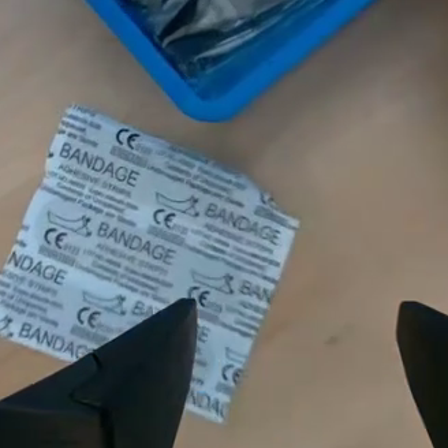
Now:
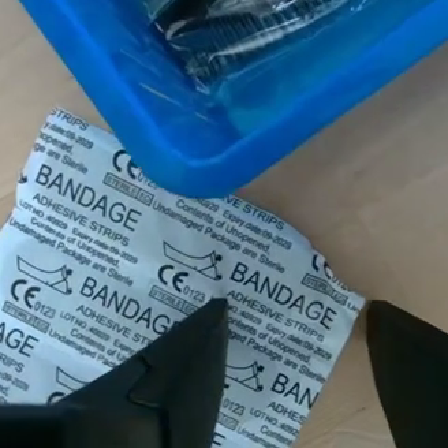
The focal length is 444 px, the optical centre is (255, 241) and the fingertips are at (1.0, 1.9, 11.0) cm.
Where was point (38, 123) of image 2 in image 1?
[60, 115]
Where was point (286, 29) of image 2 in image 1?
[243, 37]
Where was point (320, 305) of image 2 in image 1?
[269, 228]
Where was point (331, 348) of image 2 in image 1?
[279, 259]
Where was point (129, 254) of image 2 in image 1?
[131, 204]
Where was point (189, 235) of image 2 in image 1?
[174, 186]
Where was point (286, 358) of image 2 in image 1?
[248, 269]
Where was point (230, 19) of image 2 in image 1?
[203, 34]
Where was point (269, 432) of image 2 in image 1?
[241, 322]
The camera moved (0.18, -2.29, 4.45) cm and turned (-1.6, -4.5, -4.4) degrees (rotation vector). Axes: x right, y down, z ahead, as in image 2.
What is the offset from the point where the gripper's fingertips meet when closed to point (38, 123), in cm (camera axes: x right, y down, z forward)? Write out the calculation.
Match in image 1: (60, 115)
Lens distortion: small
Corrected for the turn = (60, 115) rotated by (1.6, 4.5, 4.4) degrees = (109, 92)
Shift in x = 109 - 38 = 71 px
Pixels from centre = 109 - 255 = -146 px
Depth = (focal length * move right - pixels from centre * move ahead) / shift = (444 * 0.18 - (-146) * 4.45) / 71 = (79.92 - (-649.7)) / 71 = 729.62 / 71 = 10.3 cm
Right of the camera = (x - centre x) * depth / focal length = (38 - 255) * 10.3 / 444 = -5.0 cm
Down from the camera = (y - centre y) * depth / focal length = (123 - 241) * 10.3 / 444 = -2.7 cm
From the fingertips = (right, down, depth) - fingertips = (-5.0, -2.7, 10.3) - (1.0, 1.9, 11.0) = (-6.0, -4.6, -0.7) cm
Would the fingertips close on that exact spot? no
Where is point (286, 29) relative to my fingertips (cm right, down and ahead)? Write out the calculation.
Match in image 1: (243, 37)
Lens distortion: small
Corrected for the turn = (243, 37) rotated by (1.6, 4.5, 4.4) degrees = (294, 22)
Shift in x = 294 - 286 = 8 px, too small to triangulate
Depth by eye ≈ 10.0 cm
Right of the camera = (x - centre x) * depth / focal length = (286 - 255) * 10.0 / 444 = 0.7 cm
Down from the camera = (y - centre y) * depth / focal length = (29 - 241) * 10.0 / 444 = -4.8 cm
From the fingertips = (right, down, depth) - fingertips = (0.7, -4.8, 10.0) - (1.0, 1.9, 11.0) = (-0.3, -6.7, -1.0) cm
Would the fingertips close on that exact spot? no
